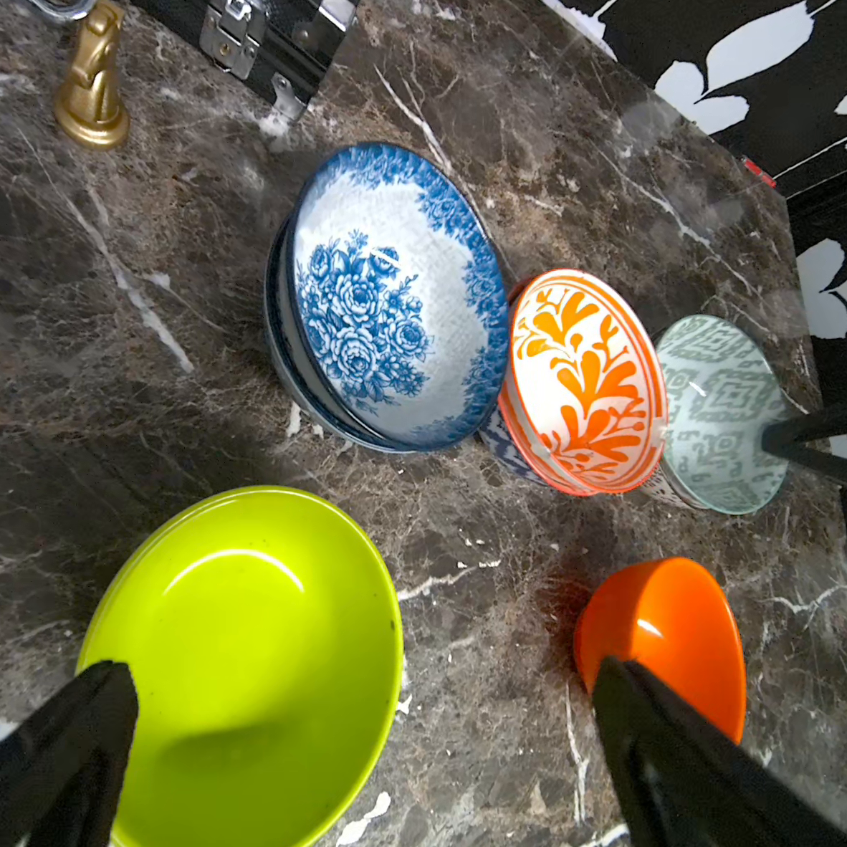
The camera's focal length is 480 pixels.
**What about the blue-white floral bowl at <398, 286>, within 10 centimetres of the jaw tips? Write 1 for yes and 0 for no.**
0

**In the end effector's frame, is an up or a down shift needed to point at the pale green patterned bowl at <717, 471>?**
Down.

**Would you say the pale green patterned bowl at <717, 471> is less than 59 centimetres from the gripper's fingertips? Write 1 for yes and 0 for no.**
1

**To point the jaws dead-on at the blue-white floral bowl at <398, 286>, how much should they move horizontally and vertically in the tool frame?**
Right: 1.7 centimetres, up: 2.9 centimetres.

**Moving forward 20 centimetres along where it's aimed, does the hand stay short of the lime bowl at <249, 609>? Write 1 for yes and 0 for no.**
0

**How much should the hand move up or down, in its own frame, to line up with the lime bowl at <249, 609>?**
Down: 7.4 centimetres.

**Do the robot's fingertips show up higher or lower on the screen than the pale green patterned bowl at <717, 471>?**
Lower.

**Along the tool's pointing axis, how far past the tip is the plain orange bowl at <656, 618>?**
Approx. 15.9 centimetres.

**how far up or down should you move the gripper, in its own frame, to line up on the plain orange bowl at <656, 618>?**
Down: 16.6 centimetres.

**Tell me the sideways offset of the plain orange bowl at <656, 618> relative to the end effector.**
Right: 19.0 centimetres.

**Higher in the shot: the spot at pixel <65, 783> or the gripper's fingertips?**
The gripper's fingertips.

